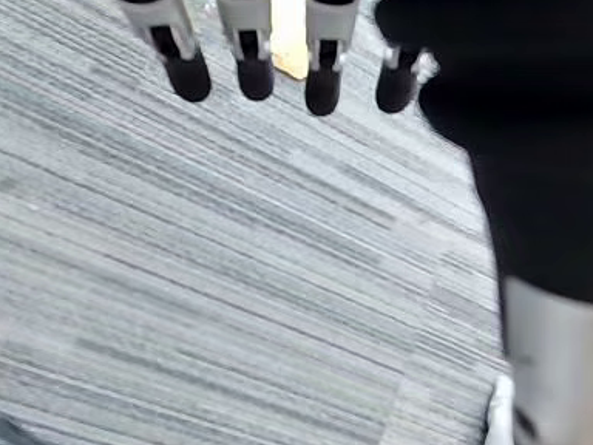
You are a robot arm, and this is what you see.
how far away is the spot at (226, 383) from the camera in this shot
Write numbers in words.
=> Fifty-five centimetres
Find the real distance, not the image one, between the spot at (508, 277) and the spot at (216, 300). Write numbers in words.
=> Forty-nine centimetres
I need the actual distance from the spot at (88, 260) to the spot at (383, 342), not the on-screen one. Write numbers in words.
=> Thirty-six centimetres
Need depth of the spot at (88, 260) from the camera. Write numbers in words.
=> Fifty-one centimetres
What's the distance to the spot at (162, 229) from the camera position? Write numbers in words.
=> Fifty-three centimetres
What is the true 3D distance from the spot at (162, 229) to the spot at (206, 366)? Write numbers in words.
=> Sixteen centimetres
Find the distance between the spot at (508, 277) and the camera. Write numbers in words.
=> Nine centimetres
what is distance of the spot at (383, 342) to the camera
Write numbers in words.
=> Sixty-one centimetres
